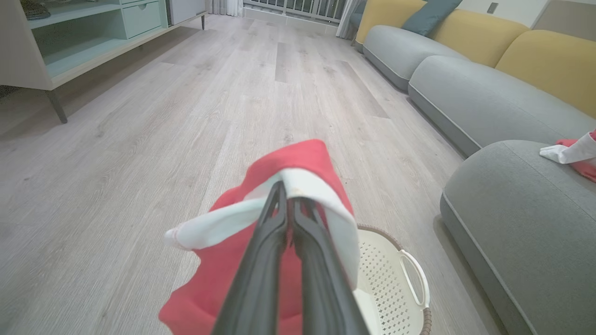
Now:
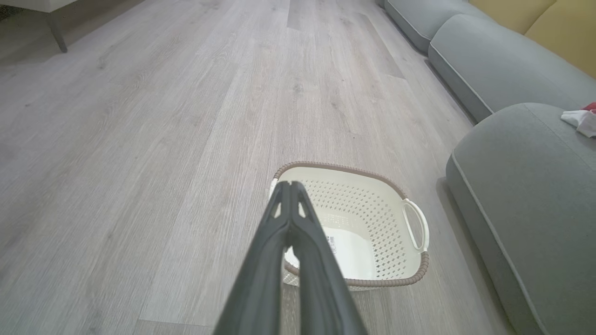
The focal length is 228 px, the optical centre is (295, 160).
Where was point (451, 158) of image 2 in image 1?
[443, 197]
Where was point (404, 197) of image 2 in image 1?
[400, 248]
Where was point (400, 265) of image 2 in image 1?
[405, 322]
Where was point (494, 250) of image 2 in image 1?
[500, 292]
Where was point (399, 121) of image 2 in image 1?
[388, 161]
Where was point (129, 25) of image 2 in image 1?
[127, 92]
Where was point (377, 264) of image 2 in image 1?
[382, 321]
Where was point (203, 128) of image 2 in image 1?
[197, 188]
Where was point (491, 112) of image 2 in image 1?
[475, 145]
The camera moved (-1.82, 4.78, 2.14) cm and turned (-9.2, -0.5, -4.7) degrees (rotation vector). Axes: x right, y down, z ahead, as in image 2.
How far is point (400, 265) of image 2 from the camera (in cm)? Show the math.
In image 1: (405, 322)
Lens distortion: too large to triangulate
Estimated depth: about 44.7 cm
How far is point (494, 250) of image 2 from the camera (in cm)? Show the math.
In image 1: (500, 292)
Lens distortion: too large to triangulate
Estimated depth: about 52.7 cm
